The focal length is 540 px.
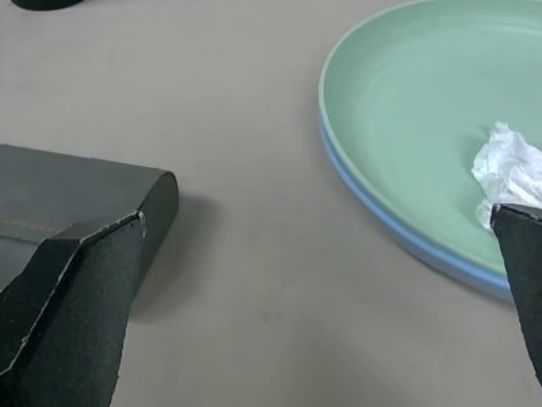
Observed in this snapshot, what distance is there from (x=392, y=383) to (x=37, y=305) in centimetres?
12.7

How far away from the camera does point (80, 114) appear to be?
264mm

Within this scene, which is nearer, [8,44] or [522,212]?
[522,212]

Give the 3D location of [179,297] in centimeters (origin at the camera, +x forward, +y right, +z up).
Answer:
(18.8, -3.2, -3.3)

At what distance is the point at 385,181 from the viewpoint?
22.5cm

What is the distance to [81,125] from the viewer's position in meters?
0.257

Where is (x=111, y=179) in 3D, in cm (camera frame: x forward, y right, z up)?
(19.6, -5.8, 0.9)

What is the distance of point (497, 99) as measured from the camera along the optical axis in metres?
0.260

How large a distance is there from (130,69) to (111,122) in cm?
4.8

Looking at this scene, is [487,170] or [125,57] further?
[125,57]

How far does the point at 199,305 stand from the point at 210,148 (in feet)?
0.270

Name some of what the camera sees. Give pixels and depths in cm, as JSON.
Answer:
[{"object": "light blue plate", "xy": [439, 254], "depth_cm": 18.2}]

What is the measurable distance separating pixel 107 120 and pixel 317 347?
15.5cm

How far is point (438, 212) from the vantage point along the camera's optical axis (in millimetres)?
213

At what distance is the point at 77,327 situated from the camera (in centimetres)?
7.2

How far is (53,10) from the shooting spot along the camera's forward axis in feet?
1.128

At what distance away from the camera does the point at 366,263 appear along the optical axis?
0.198 m

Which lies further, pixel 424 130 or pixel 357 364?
pixel 424 130
